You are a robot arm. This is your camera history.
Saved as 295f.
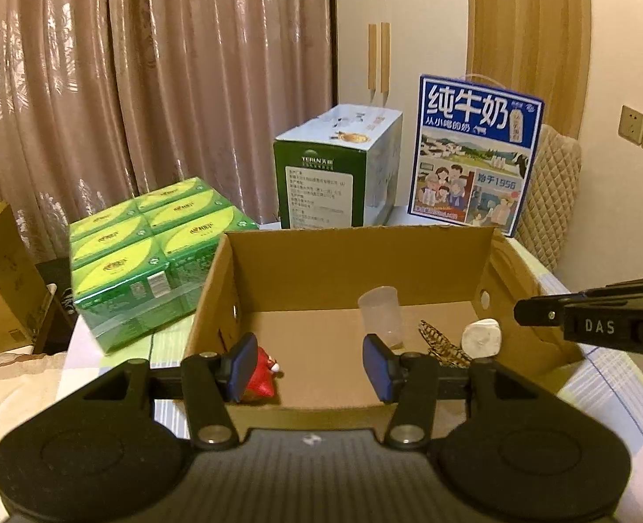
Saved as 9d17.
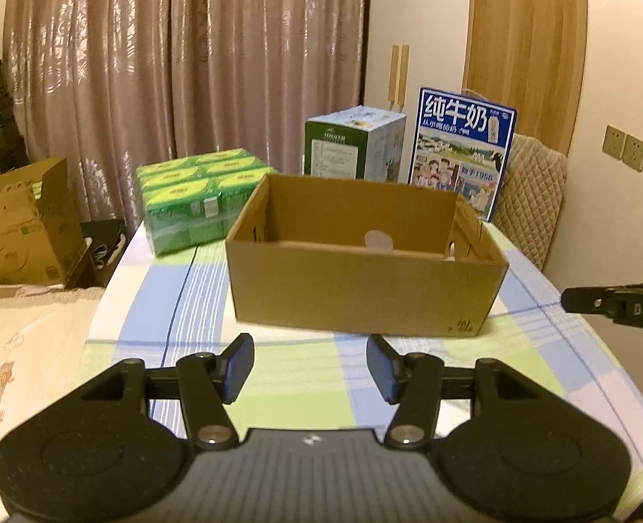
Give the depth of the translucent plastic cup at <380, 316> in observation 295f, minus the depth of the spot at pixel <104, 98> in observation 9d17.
-78.0 centimeters
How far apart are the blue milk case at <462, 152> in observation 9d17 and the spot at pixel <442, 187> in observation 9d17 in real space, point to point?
10.0 centimeters
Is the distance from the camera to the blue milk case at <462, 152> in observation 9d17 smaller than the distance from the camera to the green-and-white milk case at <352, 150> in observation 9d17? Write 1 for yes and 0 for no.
0
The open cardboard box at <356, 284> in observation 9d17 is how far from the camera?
37.2 centimeters
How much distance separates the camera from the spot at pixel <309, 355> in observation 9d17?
39.2 centimeters
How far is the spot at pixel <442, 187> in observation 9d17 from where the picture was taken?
73.7 centimeters
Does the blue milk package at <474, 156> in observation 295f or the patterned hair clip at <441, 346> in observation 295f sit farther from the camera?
the blue milk package
